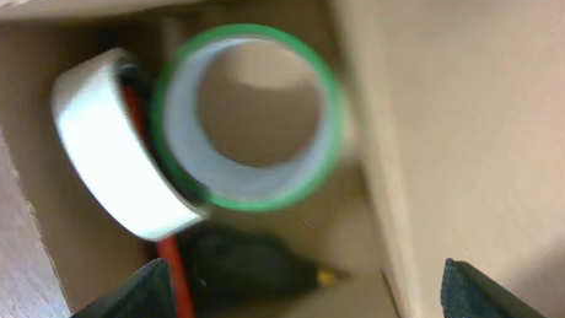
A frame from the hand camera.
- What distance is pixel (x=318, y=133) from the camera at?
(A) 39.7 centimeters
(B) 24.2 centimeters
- (B) 24.2 centimeters
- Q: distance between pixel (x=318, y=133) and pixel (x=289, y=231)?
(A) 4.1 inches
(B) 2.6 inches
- (B) 2.6 inches
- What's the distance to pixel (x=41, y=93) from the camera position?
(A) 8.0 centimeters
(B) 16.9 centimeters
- (B) 16.9 centimeters
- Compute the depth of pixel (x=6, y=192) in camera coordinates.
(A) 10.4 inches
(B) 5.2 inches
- (A) 10.4 inches
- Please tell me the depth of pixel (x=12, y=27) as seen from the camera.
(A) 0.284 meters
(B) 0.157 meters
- (B) 0.157 meters
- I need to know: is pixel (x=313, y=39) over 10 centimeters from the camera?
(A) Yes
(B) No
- (A) Yes
